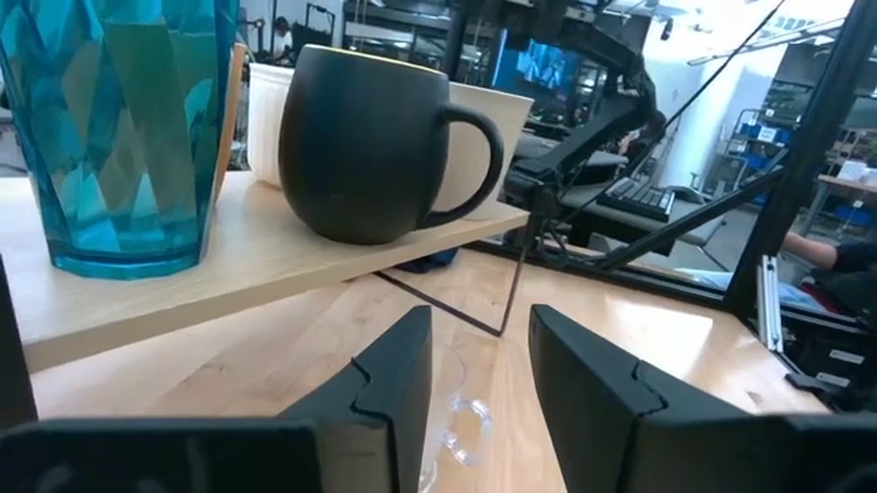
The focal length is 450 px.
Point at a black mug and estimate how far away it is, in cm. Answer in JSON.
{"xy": [370, 111], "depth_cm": 23.0}
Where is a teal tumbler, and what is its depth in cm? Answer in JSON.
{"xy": [114, 62], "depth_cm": 16.2}
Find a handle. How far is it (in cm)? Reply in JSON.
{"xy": [455, 114], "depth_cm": 25.6}
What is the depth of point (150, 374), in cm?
34.9
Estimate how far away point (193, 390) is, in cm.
34.2
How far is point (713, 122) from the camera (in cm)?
415.0
